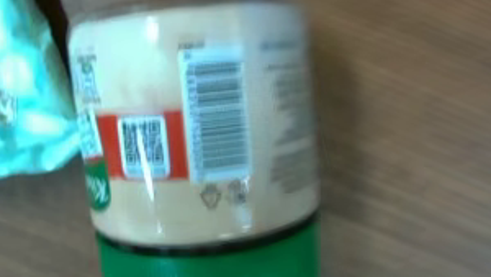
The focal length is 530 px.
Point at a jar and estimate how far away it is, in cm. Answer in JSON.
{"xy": [189, 68], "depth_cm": 12.6}
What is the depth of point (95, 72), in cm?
13.6
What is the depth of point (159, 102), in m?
0.128
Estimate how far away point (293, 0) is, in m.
0.186
